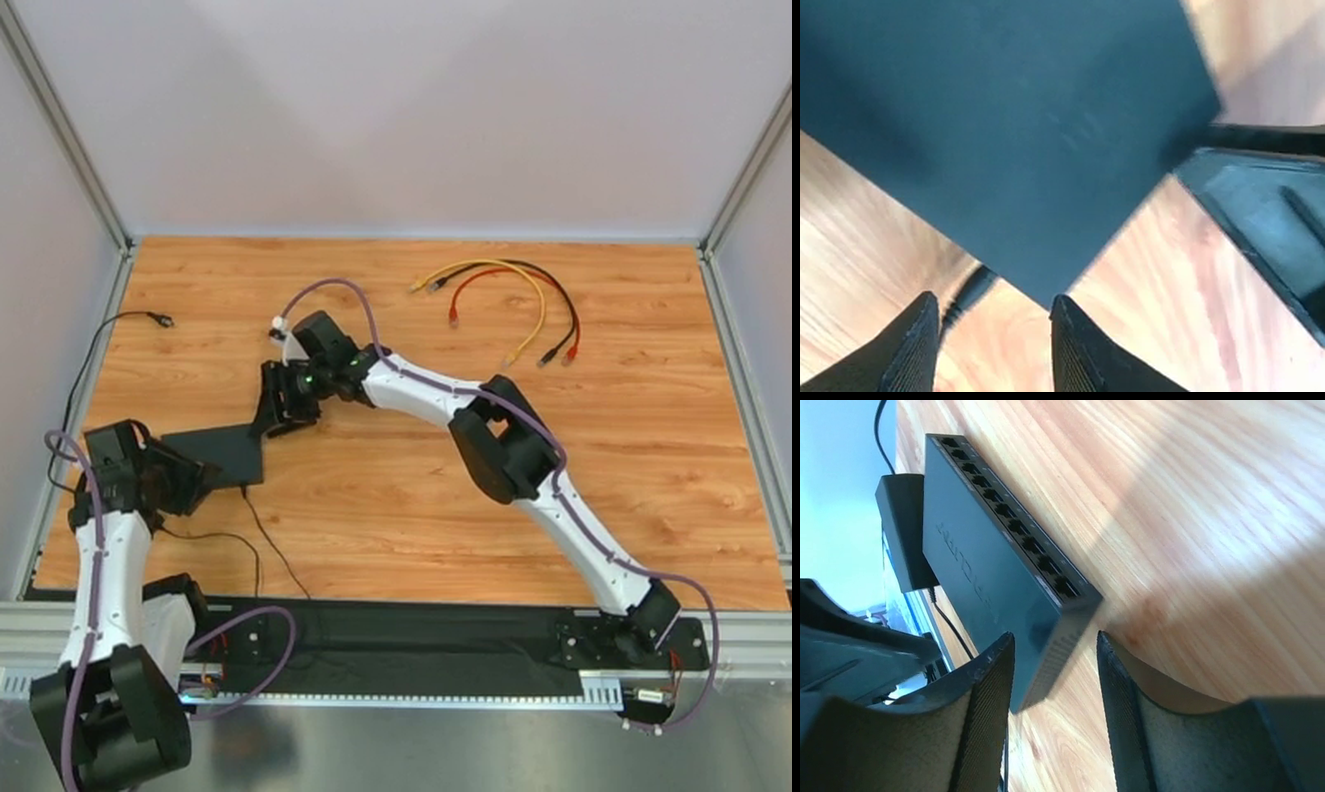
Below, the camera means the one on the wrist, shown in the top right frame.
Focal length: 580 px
**Question:** what's the forward distance to the plug at (966, 288) from the fingertips along the approach axis
**Answer:** 1.2 in along the approach axis.

**Question:** Does the hand's line of travel pass the plug at (966, 288) at a distance of 0.9 in or less? Reply YES or NO.
**Answer:** NO

